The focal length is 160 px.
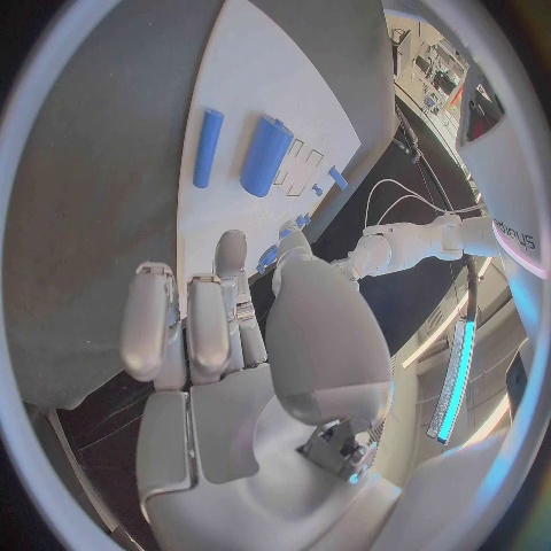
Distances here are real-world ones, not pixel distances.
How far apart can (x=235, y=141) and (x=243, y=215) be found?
97mm

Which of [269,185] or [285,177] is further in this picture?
[285,177]

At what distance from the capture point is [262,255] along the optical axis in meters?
0.380

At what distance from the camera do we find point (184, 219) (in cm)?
14.2

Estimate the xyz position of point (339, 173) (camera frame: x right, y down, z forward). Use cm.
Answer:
(13.8, -16.1, 26.5)

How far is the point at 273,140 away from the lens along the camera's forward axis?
0.371 ft

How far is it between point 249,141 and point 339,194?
1.506ft

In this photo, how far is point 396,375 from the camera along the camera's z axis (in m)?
1.516

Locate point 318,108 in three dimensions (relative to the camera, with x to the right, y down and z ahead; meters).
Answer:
(0.060, -0.162, 0.141)

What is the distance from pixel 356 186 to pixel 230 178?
2.177 ft

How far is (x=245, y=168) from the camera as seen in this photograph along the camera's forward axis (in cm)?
13.9

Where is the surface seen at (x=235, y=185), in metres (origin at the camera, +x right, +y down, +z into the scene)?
(-0.037, -0.080, 0.159)

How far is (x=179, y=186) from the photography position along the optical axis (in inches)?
4.44

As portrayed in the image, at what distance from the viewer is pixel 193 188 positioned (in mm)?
124

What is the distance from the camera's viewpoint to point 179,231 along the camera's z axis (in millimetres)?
148

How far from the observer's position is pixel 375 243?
1.208 ft

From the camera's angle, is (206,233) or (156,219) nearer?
(156,219)

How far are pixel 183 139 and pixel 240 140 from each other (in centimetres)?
5.2

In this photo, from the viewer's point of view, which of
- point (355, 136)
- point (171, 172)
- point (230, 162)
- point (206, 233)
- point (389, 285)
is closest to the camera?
point (171, 172)

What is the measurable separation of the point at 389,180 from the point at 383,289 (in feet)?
1.958

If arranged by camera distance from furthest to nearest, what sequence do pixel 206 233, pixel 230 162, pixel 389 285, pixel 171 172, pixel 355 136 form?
pixel 389 285 → pixel 355 136 → pixel 206 233 → pixel 230 162 → pixel 171 172

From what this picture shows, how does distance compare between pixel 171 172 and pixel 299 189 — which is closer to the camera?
pixel 171 172

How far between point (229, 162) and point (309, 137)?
11.9 centimetres
